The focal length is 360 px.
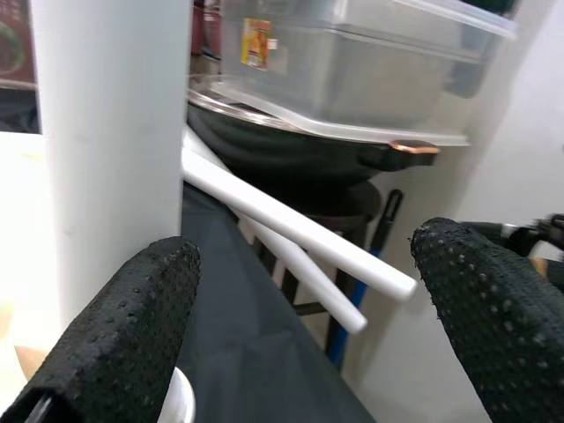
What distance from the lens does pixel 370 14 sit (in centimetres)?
36.4

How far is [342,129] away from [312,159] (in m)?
0.062

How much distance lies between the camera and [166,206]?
9.4 centimetres

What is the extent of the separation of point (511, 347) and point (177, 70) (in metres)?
0.089

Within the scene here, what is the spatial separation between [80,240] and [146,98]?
0.126 ft

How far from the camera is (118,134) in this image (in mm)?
79

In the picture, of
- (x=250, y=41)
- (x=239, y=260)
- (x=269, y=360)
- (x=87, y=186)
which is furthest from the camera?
(x=250, y=41)

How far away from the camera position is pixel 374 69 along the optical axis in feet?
1.362

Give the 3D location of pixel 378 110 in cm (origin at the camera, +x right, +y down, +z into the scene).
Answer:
(11.8, -13.4, 45.5)

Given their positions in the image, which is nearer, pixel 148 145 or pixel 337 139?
pixel 148 145

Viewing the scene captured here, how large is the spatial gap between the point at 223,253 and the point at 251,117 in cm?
17.9

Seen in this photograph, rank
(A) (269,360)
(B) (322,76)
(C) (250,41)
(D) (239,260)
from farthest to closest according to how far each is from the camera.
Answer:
(C) (250,41)
(B) (322,76)
(D) (239,260)
(A) (269,360)

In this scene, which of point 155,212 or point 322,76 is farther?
point 322,76

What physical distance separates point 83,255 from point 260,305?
197mm

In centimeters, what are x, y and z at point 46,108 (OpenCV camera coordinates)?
(-5.4, -2.4, 7.9)

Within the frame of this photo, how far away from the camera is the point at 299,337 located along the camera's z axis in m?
0.257

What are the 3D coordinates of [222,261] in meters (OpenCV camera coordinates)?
(-0.056, 0.041, 0.314)

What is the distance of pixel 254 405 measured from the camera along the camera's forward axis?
7.81 inches

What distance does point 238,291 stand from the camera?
28.2cm

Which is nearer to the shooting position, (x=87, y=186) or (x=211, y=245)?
(x=87, y=186)

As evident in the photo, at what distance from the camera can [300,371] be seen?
0.229 metres

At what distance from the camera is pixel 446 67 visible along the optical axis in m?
0.466

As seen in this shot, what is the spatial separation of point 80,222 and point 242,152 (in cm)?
38.2
